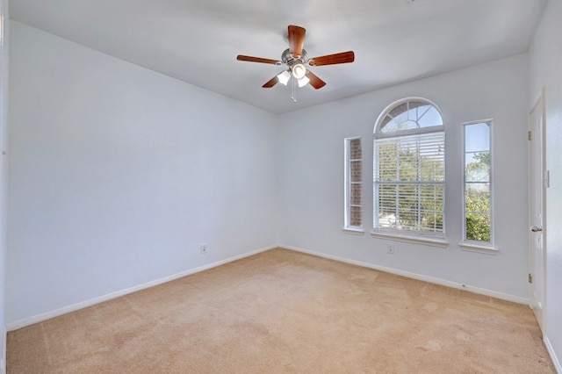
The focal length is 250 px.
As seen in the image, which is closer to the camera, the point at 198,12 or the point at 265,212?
the point at 198,12

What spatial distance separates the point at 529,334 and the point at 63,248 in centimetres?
433

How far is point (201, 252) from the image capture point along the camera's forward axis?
12.0ft

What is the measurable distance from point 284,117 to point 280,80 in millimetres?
2349

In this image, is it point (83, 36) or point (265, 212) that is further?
point (265, 212)

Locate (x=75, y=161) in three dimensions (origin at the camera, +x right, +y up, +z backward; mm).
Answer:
(-2104, 257, -2537)

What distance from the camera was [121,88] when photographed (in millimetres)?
2854

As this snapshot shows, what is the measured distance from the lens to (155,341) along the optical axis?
205 centimetres

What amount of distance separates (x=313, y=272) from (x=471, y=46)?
322cm

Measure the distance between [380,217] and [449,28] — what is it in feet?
7.97

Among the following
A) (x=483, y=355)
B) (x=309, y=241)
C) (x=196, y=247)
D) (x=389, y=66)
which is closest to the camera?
(x=483, y=355)

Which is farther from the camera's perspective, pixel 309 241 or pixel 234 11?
pixel 309 241

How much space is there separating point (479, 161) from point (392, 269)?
177cm

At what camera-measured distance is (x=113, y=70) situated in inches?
110

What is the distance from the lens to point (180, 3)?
6.48 ft

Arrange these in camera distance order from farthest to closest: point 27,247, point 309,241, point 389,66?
point 309,241 > point 389,66 > point 27,247

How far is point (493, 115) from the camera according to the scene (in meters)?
2.81

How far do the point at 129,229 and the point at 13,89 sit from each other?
5.45 ft

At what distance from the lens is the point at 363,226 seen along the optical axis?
152 inches

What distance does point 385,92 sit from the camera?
3.61 m

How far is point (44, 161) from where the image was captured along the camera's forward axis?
2.36 metres

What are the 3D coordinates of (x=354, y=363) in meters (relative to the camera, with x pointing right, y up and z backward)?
(0.53, -1.27, -1.79)

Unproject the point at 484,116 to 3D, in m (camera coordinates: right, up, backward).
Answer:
(2.36, 0.82, -2.87)
